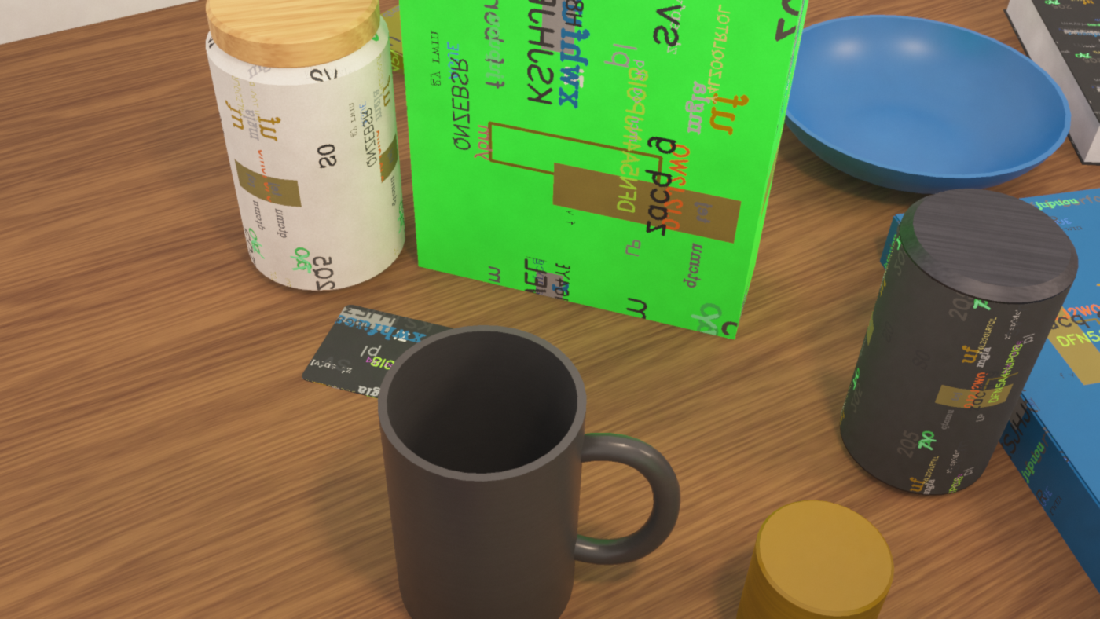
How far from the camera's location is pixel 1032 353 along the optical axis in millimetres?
429

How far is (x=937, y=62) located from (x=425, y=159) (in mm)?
362

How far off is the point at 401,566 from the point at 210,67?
24.0 centimetres

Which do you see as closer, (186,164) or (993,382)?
(993,382)

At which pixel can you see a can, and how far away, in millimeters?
(954,337), 420 millimeters

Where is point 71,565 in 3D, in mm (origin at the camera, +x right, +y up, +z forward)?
(-193, -103, 450)

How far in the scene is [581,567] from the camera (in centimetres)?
45.5

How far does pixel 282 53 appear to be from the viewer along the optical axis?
473 mm

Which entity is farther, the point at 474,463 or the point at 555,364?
the point at 474,463

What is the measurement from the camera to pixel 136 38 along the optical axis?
745mm

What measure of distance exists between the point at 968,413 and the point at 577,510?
164mm

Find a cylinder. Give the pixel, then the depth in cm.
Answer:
[816,565], 39.5 cm

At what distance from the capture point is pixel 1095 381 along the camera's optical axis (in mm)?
494

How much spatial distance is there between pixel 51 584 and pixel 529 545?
20.1cm

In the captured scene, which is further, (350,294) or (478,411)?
(350,294)

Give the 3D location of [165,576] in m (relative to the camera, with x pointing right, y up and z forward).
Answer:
(-0.154, -0.107, 0.447)

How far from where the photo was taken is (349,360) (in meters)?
0.535

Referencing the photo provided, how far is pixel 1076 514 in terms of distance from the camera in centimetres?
46.0

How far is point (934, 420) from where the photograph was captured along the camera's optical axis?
1.477ft
